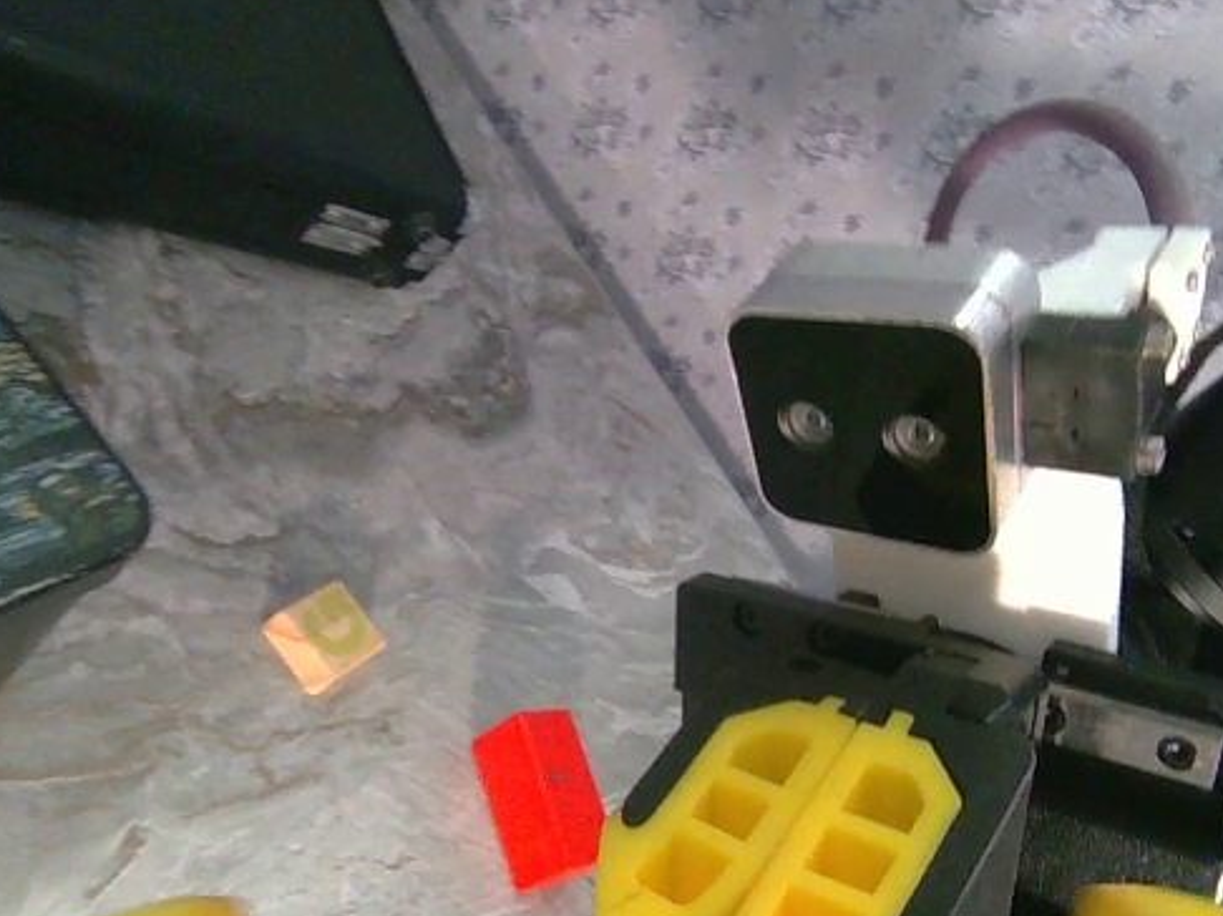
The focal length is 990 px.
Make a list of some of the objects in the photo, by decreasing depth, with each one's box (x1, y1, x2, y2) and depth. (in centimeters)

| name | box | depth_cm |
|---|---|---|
| red block | [473, 710, 606, 891] | 35.8 |
| small wooden cube | [264, 581, 388, 695] | 33.6 |

